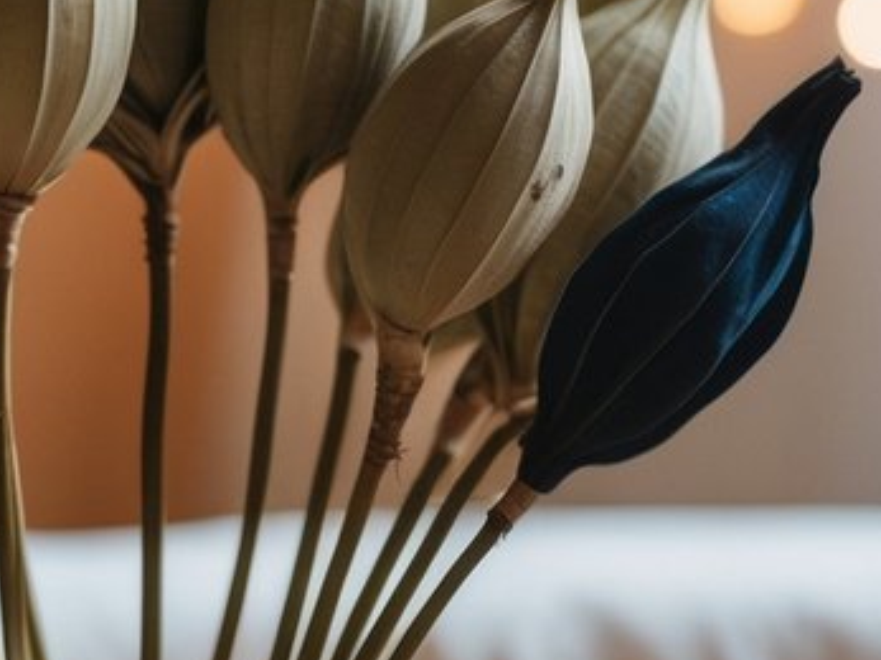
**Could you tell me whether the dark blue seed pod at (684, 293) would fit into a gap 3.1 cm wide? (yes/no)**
No

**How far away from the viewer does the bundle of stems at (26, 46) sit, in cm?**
Roughly 108.2 cm from the viewpoint.

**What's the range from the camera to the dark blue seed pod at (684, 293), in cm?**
The camera is 108.7 cm from the dark blue seed pod at (684, 293).

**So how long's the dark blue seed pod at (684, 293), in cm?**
Roughly 11.3 cm.

